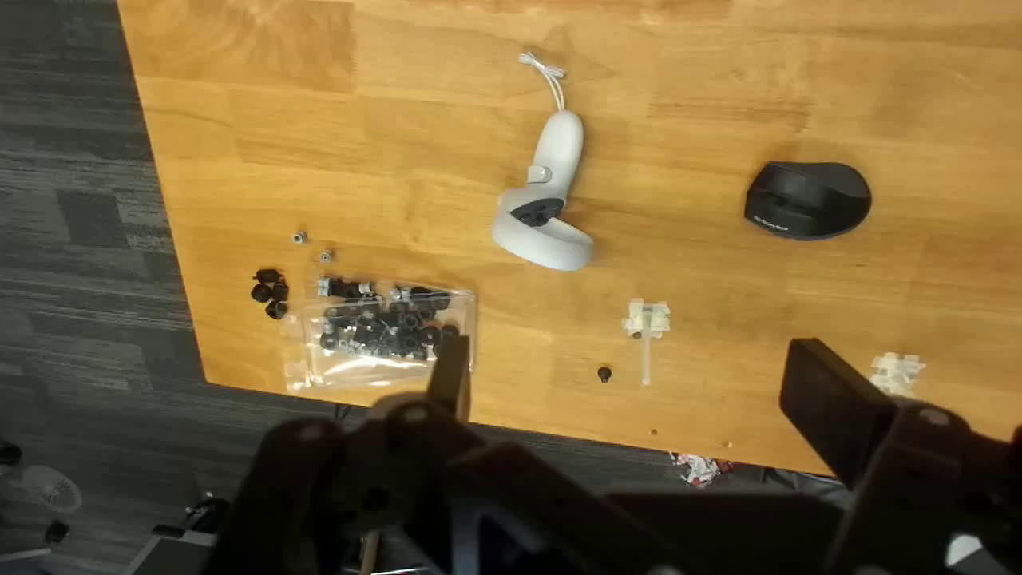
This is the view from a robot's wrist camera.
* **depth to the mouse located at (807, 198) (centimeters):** 49.7
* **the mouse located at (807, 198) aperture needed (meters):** 0.065
